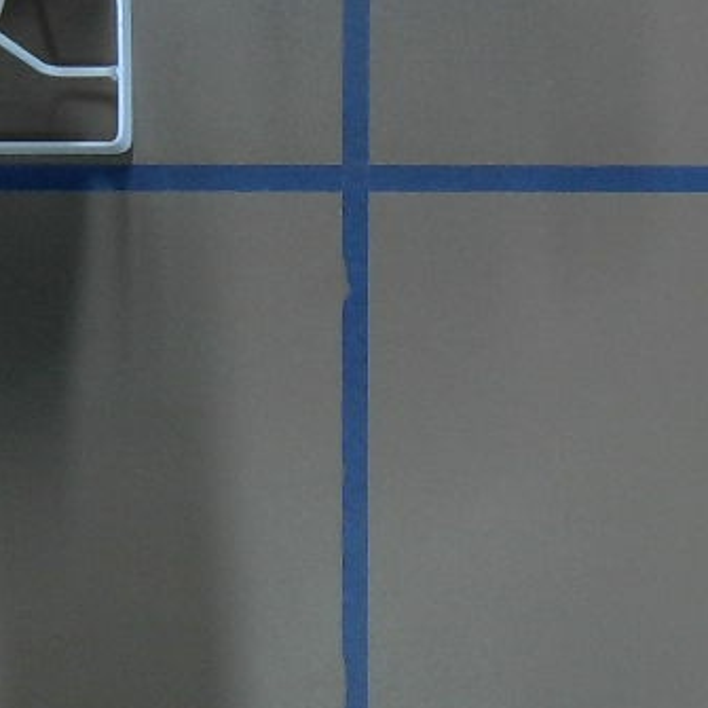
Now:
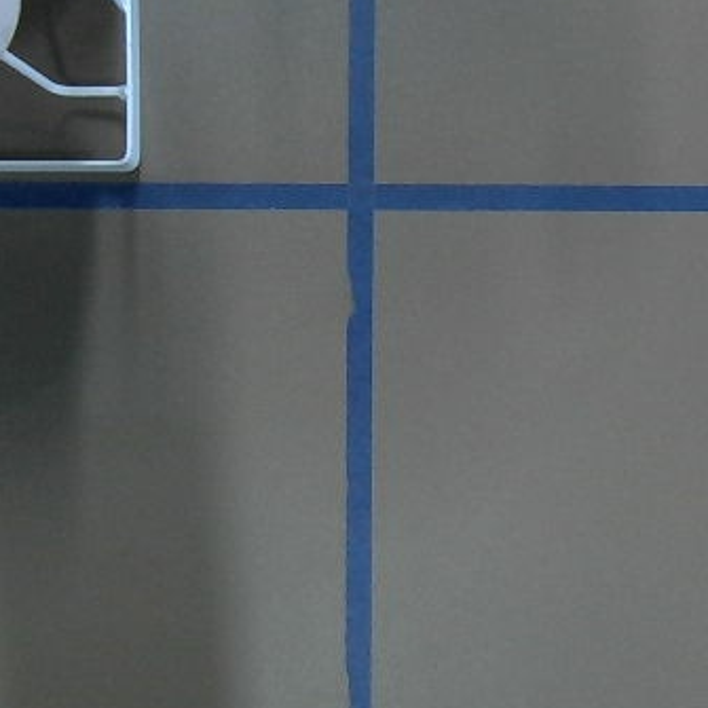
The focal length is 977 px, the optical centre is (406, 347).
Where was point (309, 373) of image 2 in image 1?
[304, 356]
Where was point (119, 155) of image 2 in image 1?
[110, 136]
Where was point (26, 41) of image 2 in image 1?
[15, 20]
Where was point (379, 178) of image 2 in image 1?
[374, 159]
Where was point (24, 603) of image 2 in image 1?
[18, 589]
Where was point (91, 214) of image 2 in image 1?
[83, 197]
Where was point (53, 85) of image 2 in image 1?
[43, 65]
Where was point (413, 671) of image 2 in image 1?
[410, 656]
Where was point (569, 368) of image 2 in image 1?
[567, 351]
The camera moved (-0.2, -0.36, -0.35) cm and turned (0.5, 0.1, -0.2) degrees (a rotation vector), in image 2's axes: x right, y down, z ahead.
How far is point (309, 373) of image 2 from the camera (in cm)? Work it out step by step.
In image 1: (304, 356)
Lens distortion: small
Corrected for the turn = (304, 356) rotated by (-0.5, -0.1, 0.2) degrees = (302, 364)
Shift in y = 364 - 373 = -9 px, too small to triangulate
Estimated depth ≈ 37.0 cm
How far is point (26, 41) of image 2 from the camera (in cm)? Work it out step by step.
In image 1: (15, 20)
Lens distortion: small
Corrected for the turn = (15, 20) rotated by (-0.5, -0.1, 0.2) degrees = (15, 28)
Shift in y = 28 - 41 = -13 px
Pixels from centre = 28 - 347 = -319 px
Depth = (focal length * move down - pixels from centre * move ahead) / shift = (977 * (-0.36) - (-319) * (-0.35)) / (-13) = (-351.72 - 111.65) / (-13) = -463.37 / (-13) = 35.6 cm
